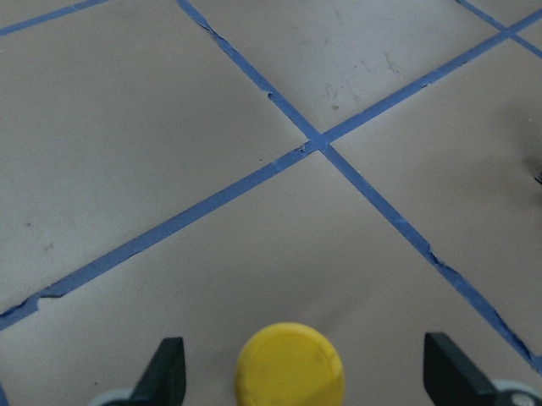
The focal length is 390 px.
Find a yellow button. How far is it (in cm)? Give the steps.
Location: (289, 364)
Endpoints: (238, 364), (341, 364)
Apparent span = 341 - 238 = 103 px
Physical span: about 3.6 cm
Distance = focal length * physical span / apparent span = 390 * 3.6 / 103 = 13.6 cm
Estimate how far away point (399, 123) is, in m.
0.30
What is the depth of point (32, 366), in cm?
20.0
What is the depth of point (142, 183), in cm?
26.0
